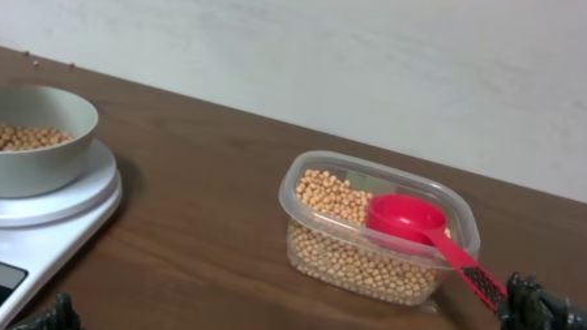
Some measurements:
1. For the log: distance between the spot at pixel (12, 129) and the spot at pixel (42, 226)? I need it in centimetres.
10.4cm
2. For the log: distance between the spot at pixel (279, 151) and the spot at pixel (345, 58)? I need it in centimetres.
15.7cm
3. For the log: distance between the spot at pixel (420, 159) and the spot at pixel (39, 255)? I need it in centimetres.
49.2cm
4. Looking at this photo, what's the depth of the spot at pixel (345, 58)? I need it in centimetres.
57.3cm
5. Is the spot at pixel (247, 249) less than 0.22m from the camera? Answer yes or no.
No
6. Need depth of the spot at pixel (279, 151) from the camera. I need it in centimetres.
53.6cm
